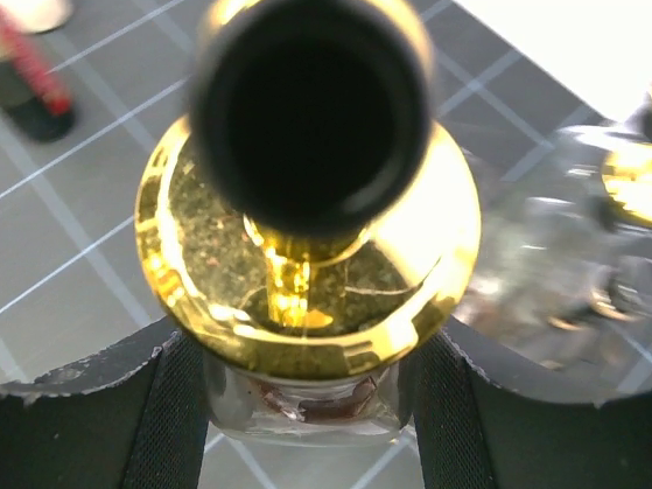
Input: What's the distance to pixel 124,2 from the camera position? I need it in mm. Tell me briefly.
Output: Roughly 538 mm.
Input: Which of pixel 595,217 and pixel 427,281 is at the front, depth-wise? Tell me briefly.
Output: Pixel 427,281, by the look of it.
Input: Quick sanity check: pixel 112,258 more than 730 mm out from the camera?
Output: No
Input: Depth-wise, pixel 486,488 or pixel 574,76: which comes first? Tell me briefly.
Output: Looks like pixel 486,488.
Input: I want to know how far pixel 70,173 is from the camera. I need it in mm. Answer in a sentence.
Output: The depth is 456 mm.
